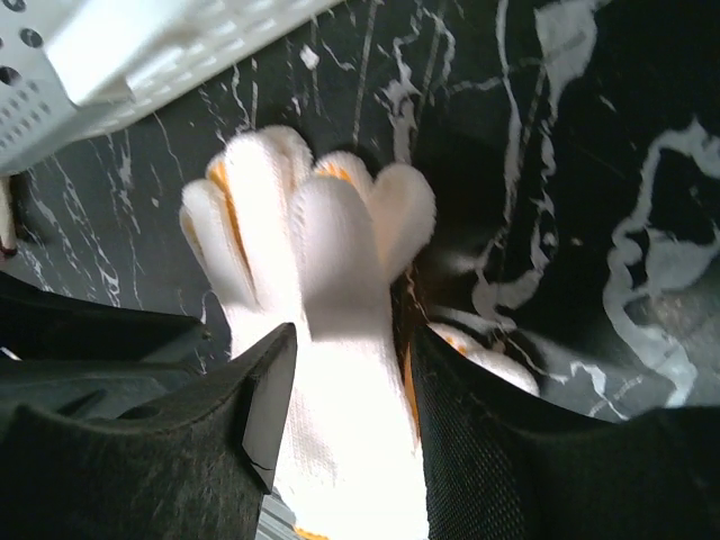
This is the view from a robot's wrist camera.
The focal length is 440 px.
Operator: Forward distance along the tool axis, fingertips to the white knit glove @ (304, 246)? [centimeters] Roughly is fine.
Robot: The approach-axis offset between the TCP and the white knit glove @ (304, 246) is 1 cm.
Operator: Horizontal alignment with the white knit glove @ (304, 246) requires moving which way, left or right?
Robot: Measured against the claw, the white knit glove @ (304, 246) lies left.
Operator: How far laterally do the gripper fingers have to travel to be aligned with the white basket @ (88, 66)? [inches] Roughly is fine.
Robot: The left/right displacement of the white basket @ (88, 66) relative to the tool tip is 2 in to the left.
